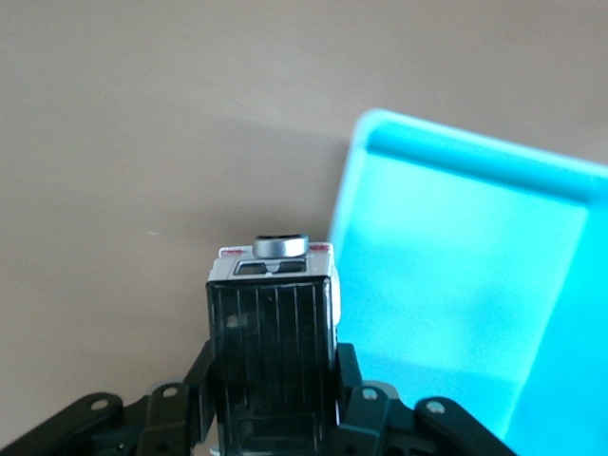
greater camera distance (the bin seen at (456, 284), the jeep seen at (274, 351)):
The bin
the surface at (410, 351) depth value:
35.5cm
the surface at (417, 376) z distance from camera:
35.9cm
less depth (the surface at (291, 405) vs the surface at (27, 175)):
The surface at (291, 405)
depth at the surface at (525, 21):
30.8cm
